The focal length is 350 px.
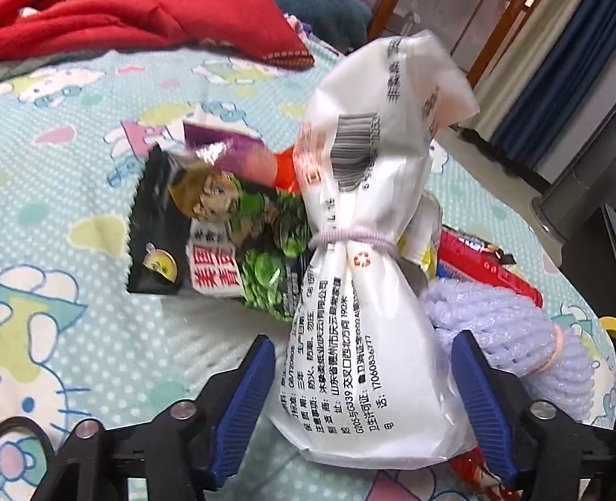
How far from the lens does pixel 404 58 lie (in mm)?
100

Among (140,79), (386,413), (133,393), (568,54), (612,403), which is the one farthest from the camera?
(568,54)

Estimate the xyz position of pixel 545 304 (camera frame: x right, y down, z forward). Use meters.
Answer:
(0.187, 0.043, 0.228)

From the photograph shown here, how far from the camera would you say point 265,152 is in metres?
0.12

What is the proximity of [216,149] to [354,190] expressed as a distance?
4.9 cm

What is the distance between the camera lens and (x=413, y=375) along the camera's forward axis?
94 millimetres

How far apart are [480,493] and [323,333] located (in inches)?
4.49

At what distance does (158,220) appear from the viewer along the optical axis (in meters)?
0.10

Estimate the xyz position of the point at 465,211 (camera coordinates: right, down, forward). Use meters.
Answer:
(0.133, -0.034, 0.276)

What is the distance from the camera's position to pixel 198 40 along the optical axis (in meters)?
0.36

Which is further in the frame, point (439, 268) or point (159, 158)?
point (439, 268)

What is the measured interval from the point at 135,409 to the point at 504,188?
1.96 m

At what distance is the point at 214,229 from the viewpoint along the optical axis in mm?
113

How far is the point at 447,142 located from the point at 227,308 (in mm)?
1965

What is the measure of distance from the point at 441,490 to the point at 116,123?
1.015 feet

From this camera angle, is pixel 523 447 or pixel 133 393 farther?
pixel 133 393

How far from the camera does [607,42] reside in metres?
1.07

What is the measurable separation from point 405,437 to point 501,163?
7.183ft

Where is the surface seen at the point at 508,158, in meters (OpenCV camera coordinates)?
(1.213, -0.580, 1.845)

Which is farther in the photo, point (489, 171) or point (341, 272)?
point (489, 171)

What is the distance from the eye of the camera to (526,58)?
140.9cm

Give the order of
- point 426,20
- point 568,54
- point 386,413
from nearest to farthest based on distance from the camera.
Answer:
point 386,413 → point 568,54 → point 426,20

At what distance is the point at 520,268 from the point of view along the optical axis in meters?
0.25
